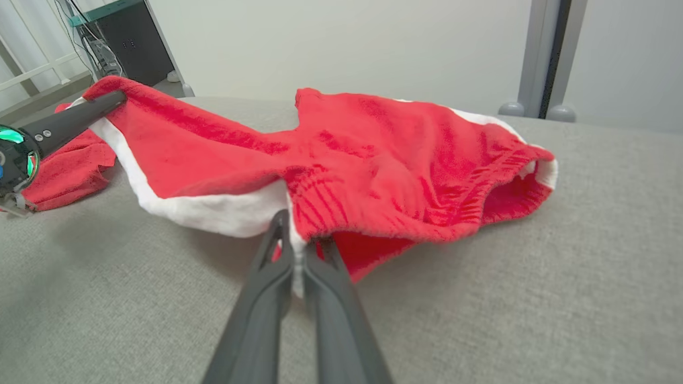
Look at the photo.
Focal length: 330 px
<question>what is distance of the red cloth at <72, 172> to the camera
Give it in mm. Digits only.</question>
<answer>363</answer>
